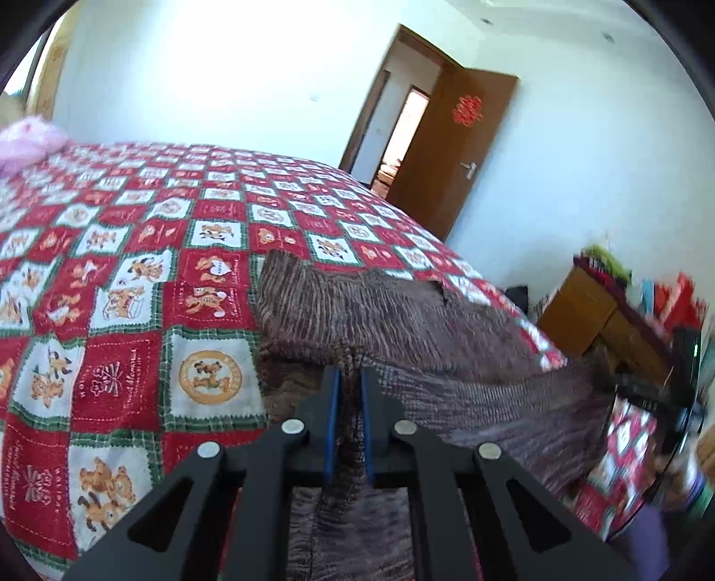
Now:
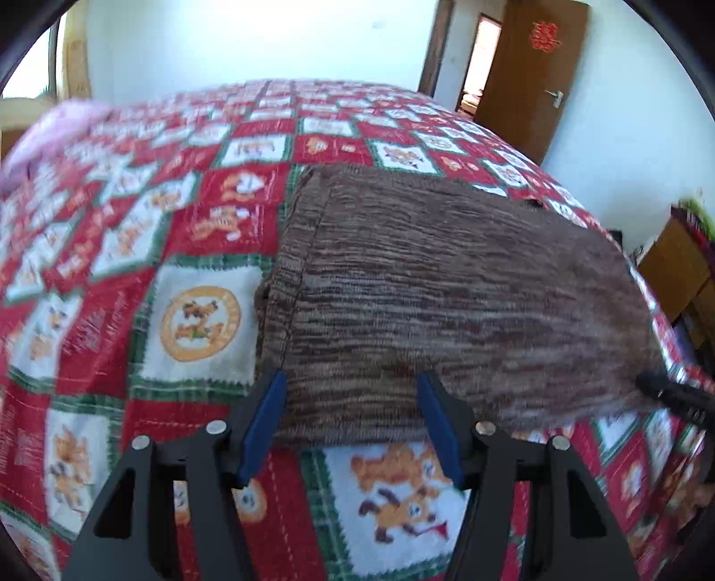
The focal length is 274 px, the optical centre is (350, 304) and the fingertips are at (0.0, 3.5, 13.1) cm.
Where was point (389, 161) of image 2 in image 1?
[321, 253]
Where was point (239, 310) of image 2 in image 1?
[239, 369]
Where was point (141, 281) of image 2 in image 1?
[150, 341]
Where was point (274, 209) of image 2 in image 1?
[244, 293]
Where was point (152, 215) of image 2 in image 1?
[141, 283]
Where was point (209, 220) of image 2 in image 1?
[195, 297]
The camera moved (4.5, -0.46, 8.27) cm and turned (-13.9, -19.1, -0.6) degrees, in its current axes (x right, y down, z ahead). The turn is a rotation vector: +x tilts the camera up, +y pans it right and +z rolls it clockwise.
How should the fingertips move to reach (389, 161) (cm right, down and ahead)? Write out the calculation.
Match in image 1: (321, 253)
Lens distortion: too large to triangulate
Depth ≈ 29.5 cm
Right of the camera ≈ 4.6 cm
Down from the camera ≈ -17.3 cm
Offset = (right, down, depth) - fingertips = (4.6, -17.3, 29.5) - (0.0, 3.5, 13.1) = (4.6, -20.8, 16.4) cm
Between the fingers? no
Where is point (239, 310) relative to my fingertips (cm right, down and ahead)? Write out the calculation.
Match in image 1: (239, 369)
Lens distortion: small
With the camera's turn undone = (239, 369) rotated by (13.9, 19.1, 0.6) degrees = (337, 298)
Disparity in x = 337 - 239 = 98 px
Pixels from centre = 337 - 350 = -13 px
Depth = (focal length × move right - pixels from centre × move ahead) / disparity = (274 × 4.5 - (-13) × 8.27) / 98 = (1233 - (-107.51)) / 98 = 1340.51 / 98 = 13.7 cm
Right of the camera ≈ -5.9 cm
Down from the camera ≈ 0.3 cm
Offset = (right, down, depth) - fingertips = (-5.9, 0.3, 13.7) - (0.0, 3.5, 13.1) = (-5.9, -3.2, 0.6) cm
Between the fingers? no
